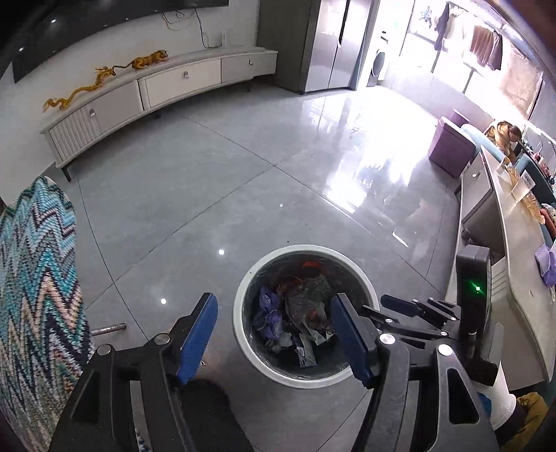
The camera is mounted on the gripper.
The estimated depth of the low TV cabinet seen at column 156, row 87 from the camera is 882 mm.
The low TV cabinet seen at column 156, row 87 and pixel column 207, row 81 sit about 382 mm from each other.
The z-distance from the camera to the round white trash bin seen at column 243, row 288 is 331 mm.
Between pixel column 211, row 158 and pixel column 207, row 81, the one closer to the camera is pixel column 211, row 158.
